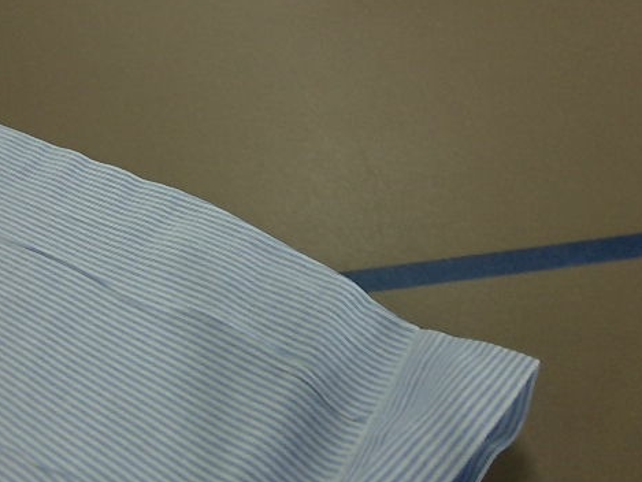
1. What's the depth of the surface at (36, 280) in this frame?
Options: 25 cm | 17 cm
25 cm
2. What's the depth of the surface at (117, 234) in this frame?
Options: 53 cm | 26 cm
26 cm
3. What's the depth of the surface at (356, 312) in this frame?
Options: 32 cm | 23 cm | 46 cm
23 cm
4. What's the depth of the surface at (233, 21) in this frame?
Options: 13 cm | 21 cm | 34 cm | 8 cm
34 cm
5. What's the depth of the surface at (123, 26) in this frame?
Options: 58 cm | 34 cm
34 cm
6. What's the depth of the surface at (184, 121) in this frame?
Options: 65 cm | 30 cm | 143 cm
30 cm
7. Compute the depth of the surface at (379, 297) in camera coordinates.
Options: 68 cm | 40 cm | 23 cm | 117 cm
23 cm
